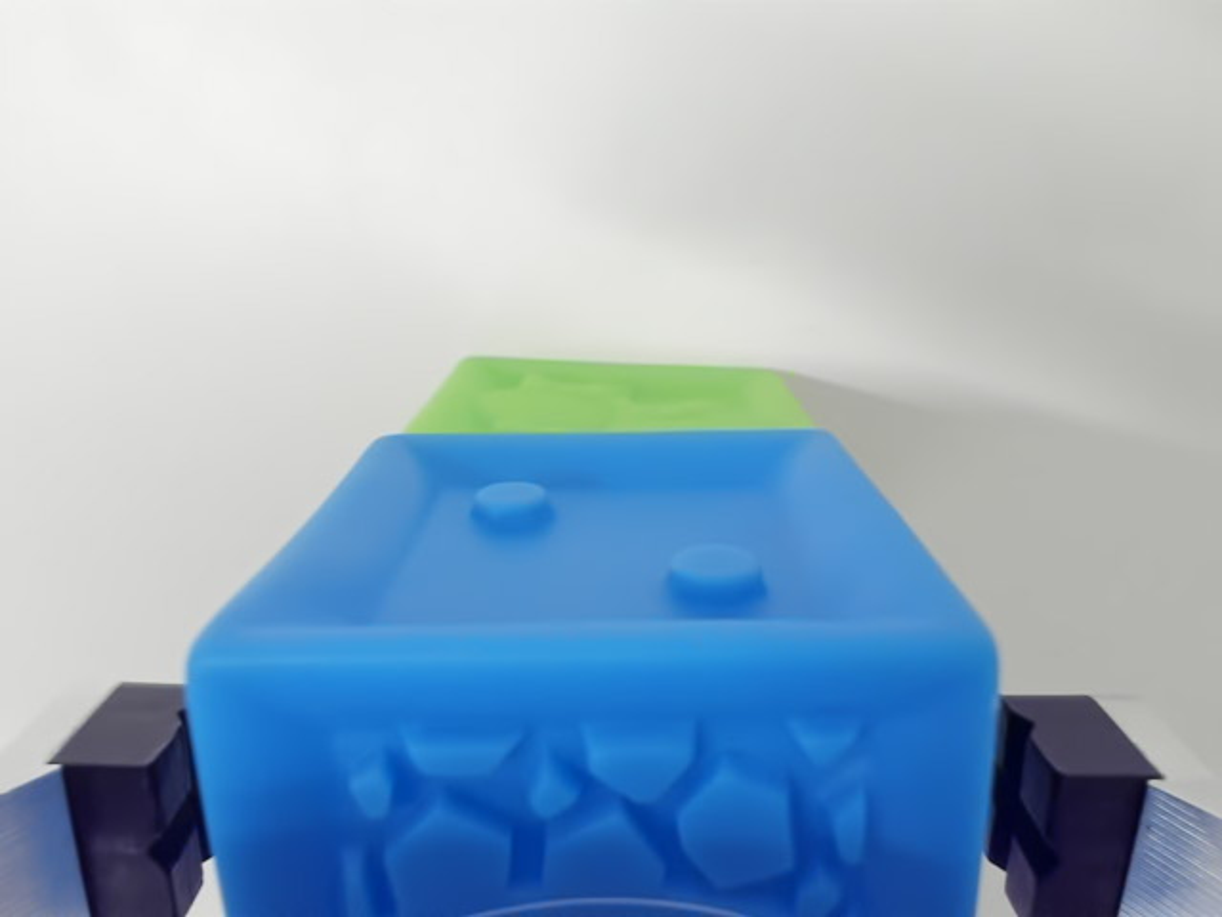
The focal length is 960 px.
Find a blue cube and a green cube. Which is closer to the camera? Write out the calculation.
Blue cube: pixel (625, 669), depth ≈ 6.7 cm
Green cube: pixel (489, 392), depth ≈ 14.5 cm
Compare the depths: 6.7 < 14.5
Closer to the camera: blue cube
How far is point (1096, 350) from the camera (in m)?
0.16
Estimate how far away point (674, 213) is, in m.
0.15
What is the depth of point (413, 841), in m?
0.07
